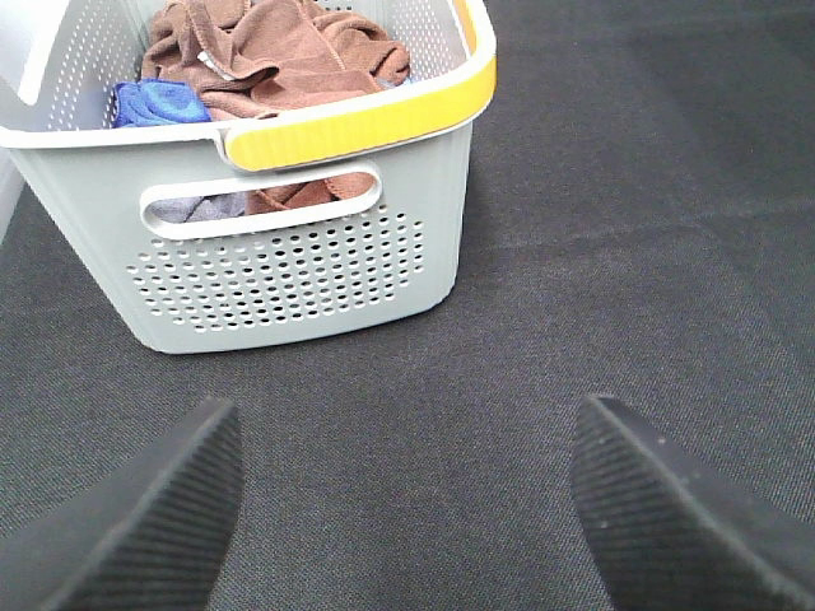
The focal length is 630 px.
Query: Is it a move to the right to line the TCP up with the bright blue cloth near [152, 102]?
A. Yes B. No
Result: B. No
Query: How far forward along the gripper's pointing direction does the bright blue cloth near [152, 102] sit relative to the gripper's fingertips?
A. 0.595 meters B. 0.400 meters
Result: B. 0.400 meters
